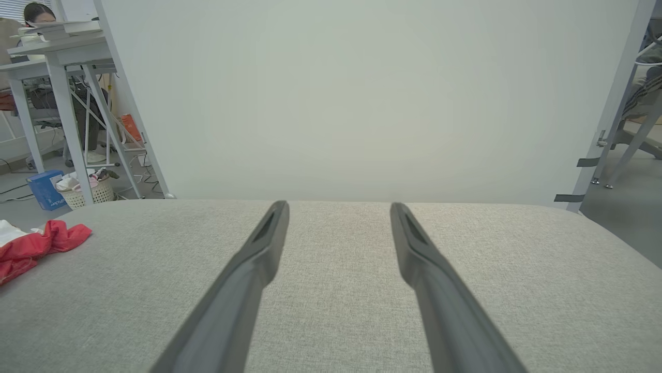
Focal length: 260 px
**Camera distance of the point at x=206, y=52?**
613 mm

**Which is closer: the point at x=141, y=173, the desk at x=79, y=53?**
the desk at x=79, y=53

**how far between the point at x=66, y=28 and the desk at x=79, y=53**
186 mm

